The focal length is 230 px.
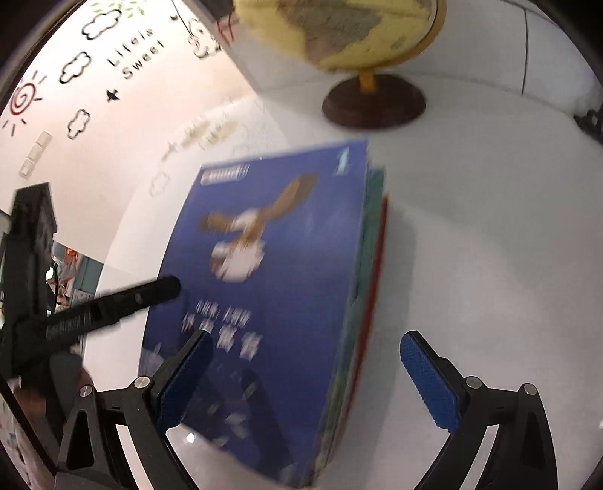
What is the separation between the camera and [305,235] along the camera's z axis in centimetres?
14.4

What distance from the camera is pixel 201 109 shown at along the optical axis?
1.146m

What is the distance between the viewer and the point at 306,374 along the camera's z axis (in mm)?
114

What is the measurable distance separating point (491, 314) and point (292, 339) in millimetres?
148

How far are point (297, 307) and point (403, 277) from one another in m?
0.089

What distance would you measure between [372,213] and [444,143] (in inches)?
5.87

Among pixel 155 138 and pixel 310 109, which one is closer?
pixel 310 109

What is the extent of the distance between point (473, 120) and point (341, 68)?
0.172 metres

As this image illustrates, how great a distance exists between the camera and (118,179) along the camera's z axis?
2.815 ft

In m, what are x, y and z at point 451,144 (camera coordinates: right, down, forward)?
(0.158, -0.130, 0.184)

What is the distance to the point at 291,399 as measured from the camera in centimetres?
11.1

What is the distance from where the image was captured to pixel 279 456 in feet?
0.321

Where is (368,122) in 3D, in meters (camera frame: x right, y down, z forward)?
(0.076, -0.165, 0.222)

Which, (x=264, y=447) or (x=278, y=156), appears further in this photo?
(x=278, y=156)

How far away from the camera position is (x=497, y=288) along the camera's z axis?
13.3 cm

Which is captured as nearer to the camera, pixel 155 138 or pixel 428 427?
pixel 428 427

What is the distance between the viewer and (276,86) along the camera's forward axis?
0.348 m
